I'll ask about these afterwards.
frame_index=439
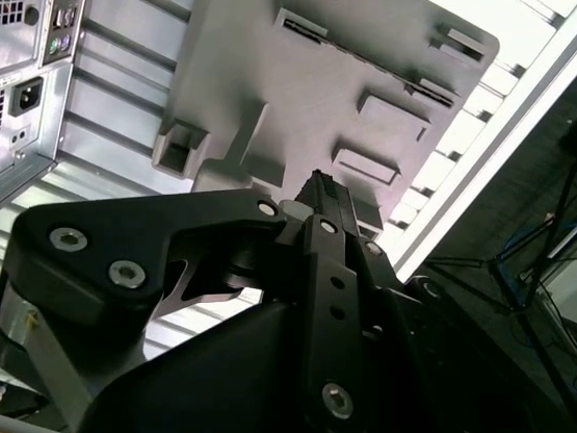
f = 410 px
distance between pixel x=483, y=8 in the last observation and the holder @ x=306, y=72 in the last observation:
13 centimetres
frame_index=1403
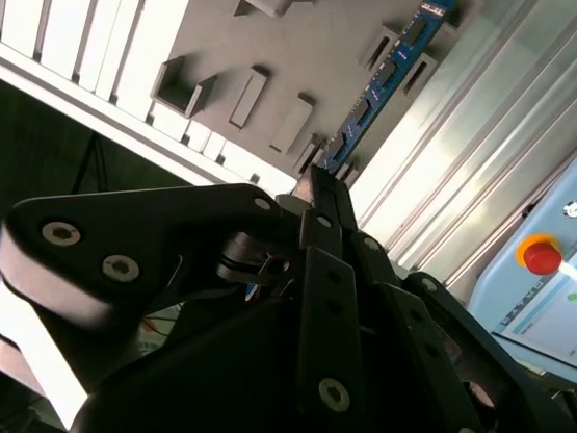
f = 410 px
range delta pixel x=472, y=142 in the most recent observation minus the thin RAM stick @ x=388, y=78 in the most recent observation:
21 centimetres
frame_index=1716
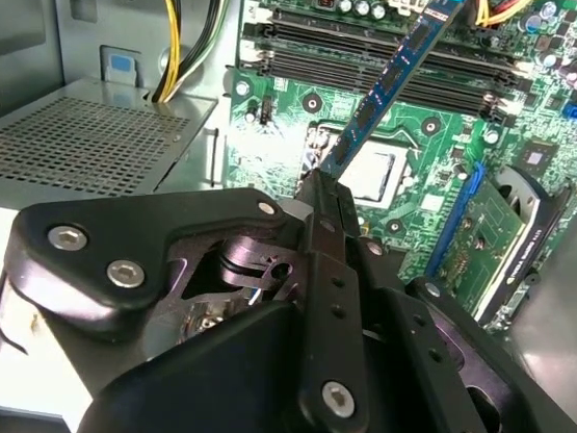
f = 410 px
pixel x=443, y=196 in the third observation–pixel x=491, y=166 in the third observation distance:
4 centimetres
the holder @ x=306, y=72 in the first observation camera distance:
32 centimetres
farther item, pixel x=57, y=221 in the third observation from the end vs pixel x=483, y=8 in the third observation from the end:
pixel x=483, y=8 in the third observation from the end
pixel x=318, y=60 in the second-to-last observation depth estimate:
35 centimetres
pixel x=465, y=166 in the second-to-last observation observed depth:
38 centimetres
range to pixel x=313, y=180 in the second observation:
15 centimetres
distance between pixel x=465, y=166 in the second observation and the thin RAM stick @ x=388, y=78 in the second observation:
26 centimetres
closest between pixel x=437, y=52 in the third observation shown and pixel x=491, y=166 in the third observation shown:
pixel x=437, y=52 in the third observation shown
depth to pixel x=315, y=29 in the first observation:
28 centimetres
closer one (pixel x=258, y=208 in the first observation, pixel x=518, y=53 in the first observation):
pixel x=258, y=208 in the first observation
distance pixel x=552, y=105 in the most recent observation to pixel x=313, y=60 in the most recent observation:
15 centimetres
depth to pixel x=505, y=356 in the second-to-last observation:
10 centimetres
